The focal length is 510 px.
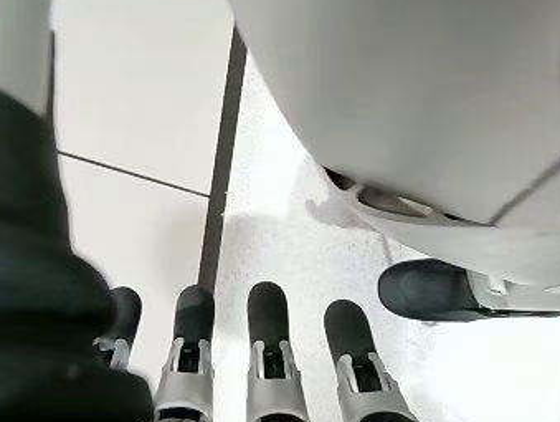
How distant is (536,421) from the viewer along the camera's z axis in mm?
558

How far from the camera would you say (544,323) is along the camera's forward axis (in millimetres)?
568

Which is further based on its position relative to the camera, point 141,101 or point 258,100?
point 258,100

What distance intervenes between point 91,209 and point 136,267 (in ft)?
0.300

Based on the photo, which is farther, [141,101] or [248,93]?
[248,93]

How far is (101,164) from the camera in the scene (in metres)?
0.425

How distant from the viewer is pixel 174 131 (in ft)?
1.737

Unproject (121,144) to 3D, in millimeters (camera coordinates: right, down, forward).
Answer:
(-140, -59, 447)

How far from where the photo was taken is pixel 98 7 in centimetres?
40.4

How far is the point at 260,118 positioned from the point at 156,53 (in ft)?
0.719

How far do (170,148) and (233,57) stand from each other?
191 millimetres

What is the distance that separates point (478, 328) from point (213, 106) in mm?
375

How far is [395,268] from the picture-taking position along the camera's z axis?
616 mm

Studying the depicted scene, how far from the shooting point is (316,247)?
2.121 feet

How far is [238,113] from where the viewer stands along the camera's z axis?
2.262 feet

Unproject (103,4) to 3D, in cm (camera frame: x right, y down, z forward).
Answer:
(-14.3, -16.8, 40.8)

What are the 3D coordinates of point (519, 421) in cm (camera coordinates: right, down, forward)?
(23.3, 20.7, 56.1)

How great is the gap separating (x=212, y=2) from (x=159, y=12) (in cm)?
11.3

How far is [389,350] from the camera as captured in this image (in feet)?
1.984

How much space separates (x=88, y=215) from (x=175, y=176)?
0.142 m
